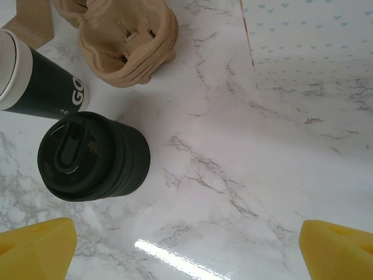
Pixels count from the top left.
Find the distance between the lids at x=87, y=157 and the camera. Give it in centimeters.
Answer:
21.0cm
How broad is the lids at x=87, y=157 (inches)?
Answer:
3.0in
